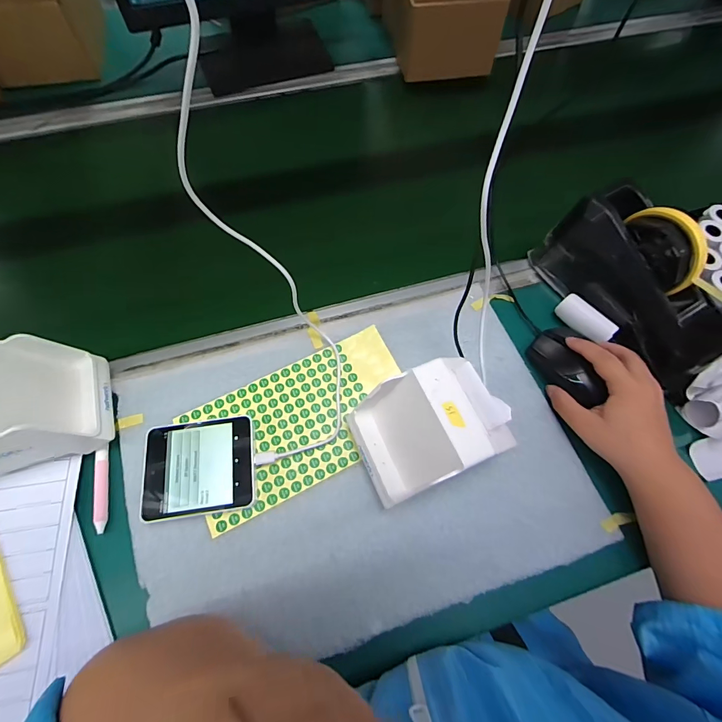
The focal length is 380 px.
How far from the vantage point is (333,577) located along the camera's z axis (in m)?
0.324

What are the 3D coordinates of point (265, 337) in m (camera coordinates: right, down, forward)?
(-0.106, -0.026, 0.427)

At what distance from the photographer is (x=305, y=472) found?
1.185ft

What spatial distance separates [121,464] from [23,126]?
56.5 cm

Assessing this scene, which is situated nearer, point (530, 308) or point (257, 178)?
point (530, 308)

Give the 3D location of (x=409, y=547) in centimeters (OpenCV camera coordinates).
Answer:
(4.3, 16.4, 33.6)

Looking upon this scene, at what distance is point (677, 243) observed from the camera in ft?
1.153

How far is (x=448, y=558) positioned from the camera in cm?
33.3

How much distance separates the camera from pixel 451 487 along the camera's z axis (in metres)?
0.359

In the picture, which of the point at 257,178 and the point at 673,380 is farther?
the point at 257,178

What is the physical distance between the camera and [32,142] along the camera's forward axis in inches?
22.29

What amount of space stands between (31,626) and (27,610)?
0.041 feet

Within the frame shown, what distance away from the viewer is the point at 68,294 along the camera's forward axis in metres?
0.631

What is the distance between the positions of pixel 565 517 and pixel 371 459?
18.6 centimetres

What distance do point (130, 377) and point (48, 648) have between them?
22.7 centimetres

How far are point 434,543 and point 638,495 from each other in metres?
0.180

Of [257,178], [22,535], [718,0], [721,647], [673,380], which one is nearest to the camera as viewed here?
[721,647]

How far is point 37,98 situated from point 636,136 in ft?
4.060

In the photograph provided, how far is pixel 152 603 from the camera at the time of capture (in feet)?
1.035

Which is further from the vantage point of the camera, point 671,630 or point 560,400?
point 560,400

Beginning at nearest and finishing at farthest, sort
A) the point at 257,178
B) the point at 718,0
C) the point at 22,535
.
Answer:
the point at 22,535
the point at 257,178
the point at 718,0

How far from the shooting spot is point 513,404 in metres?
0.398

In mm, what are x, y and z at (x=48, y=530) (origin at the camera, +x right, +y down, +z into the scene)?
(-268, 146, 329)
